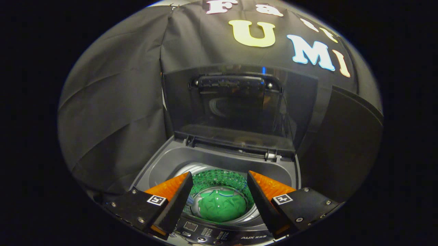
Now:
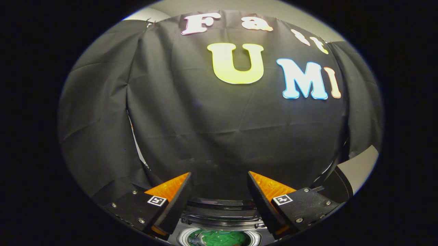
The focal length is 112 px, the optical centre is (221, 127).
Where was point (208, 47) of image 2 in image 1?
[229, 22]
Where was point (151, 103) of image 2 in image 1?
[182, 56]
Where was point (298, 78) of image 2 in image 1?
[306, 50]
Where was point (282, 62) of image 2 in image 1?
[291, 37]
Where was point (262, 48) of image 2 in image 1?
[274, 26]
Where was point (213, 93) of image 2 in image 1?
[233, 50]
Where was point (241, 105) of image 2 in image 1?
[256, 61]
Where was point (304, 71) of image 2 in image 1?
[311, 46]
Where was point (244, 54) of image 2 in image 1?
[259, 28]
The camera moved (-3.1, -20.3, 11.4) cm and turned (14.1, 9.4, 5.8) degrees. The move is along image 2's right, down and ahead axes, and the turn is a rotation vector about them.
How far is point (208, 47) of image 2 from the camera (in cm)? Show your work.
In image 1: (229, 22)
Lens distortion: too large to triangulate
Estimated depth ~ 47.9 cm
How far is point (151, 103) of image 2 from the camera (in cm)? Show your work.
In image 1: (182, 56)
Lens distortion: too large to triangulate
Estimated depth ~ 48.2 cm
